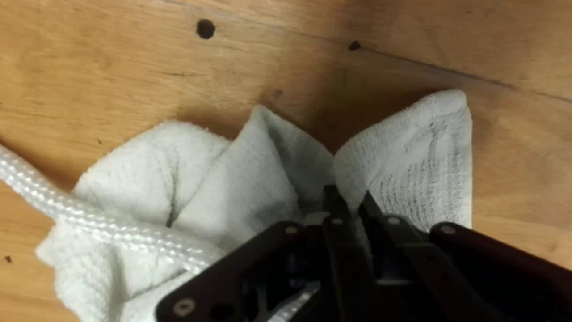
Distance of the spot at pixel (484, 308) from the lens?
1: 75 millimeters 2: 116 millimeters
1
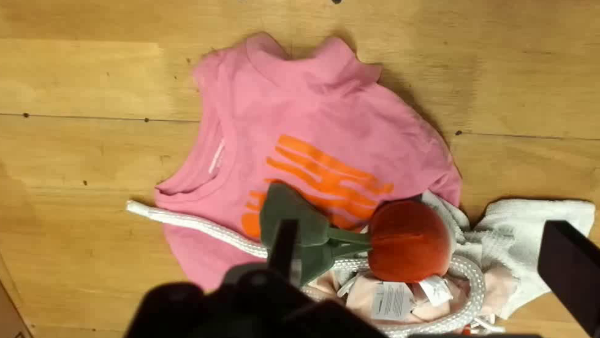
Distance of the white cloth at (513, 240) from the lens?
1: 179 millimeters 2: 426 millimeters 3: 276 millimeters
2
